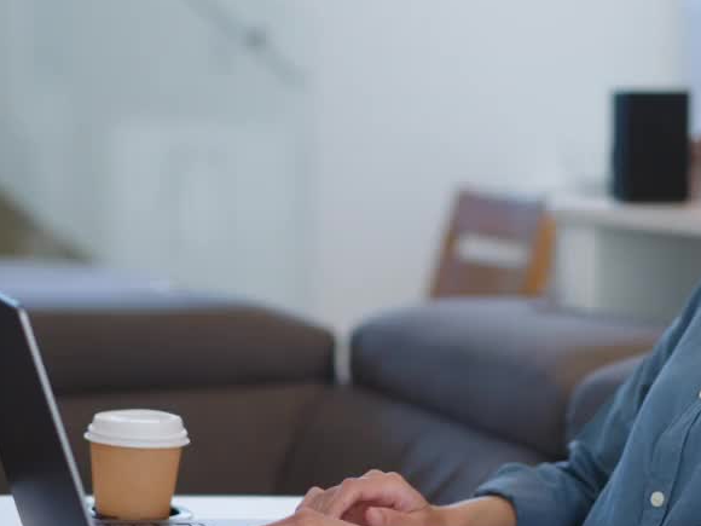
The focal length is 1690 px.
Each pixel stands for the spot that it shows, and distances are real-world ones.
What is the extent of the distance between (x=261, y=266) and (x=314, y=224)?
15.7 inches

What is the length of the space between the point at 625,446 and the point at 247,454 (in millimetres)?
977

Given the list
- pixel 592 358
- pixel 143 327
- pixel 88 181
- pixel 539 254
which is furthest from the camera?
pixel 88 181

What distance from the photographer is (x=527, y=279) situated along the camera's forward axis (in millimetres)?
3620

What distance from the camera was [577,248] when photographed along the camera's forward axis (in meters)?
2.39

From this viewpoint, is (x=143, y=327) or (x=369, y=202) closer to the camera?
(x=143, y=327)

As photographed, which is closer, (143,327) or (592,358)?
(592,358)

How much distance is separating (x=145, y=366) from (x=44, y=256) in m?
2.48

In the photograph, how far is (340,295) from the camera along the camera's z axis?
5.21 m

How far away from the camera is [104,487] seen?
133 cm

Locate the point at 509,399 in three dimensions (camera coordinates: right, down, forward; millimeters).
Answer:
(186, 160, 1972)

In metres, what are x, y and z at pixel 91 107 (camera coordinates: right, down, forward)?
(-0.71, -0.43, 4.70)

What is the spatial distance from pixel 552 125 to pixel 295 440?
326 centimetres

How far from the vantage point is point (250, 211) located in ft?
15.7

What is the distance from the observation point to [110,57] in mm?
4701

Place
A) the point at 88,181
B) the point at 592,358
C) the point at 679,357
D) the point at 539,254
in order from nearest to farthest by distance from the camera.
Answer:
the point at 679,357 < the point at 592,358 < the point at 539,254 < the point at 88,181

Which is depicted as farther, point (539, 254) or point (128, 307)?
point (539, 254)

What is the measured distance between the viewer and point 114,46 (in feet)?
15.4

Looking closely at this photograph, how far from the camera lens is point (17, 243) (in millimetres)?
4672

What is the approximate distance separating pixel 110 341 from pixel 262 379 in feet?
0.76

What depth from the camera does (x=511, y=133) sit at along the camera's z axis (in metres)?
5.41

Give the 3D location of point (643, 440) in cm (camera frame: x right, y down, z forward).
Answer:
(24, 15, 137)

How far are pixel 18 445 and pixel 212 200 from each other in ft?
11.6
